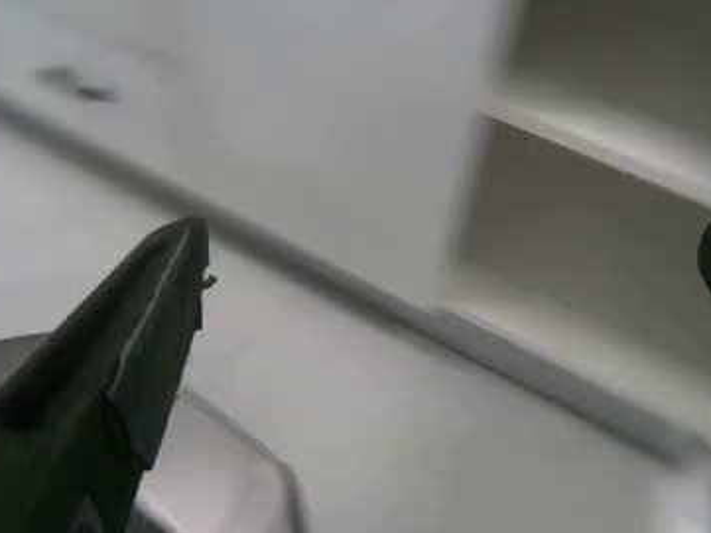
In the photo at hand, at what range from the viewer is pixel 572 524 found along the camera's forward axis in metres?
0.715

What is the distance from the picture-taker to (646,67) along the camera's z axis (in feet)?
2.149

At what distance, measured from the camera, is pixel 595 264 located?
814 millimetres

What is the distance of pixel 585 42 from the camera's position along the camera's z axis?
0.683 meters

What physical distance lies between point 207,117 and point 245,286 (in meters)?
0.241

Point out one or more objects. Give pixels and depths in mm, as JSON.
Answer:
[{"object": "open cupboard", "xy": [710, 22], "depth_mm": 723}]

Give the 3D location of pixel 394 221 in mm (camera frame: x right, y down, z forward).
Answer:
(49, -57, 783)

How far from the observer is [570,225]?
33.83 inches

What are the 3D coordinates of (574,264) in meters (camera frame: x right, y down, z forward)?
(0.284, -0.004, 0.814)

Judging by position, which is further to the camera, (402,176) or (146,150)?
(146,150)

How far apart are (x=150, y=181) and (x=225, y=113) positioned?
11.66 inches

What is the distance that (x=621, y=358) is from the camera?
0.734 meters

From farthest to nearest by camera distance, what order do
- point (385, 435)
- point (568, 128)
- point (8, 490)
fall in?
point (385, 435) → point (568, 128) → point (8, 490)

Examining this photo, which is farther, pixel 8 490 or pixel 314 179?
pixel 314 179

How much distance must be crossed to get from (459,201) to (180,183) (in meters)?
0.492

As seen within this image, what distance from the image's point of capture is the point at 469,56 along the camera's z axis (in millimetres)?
580

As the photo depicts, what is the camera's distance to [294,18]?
2.179ft

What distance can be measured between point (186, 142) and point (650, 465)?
746 mm
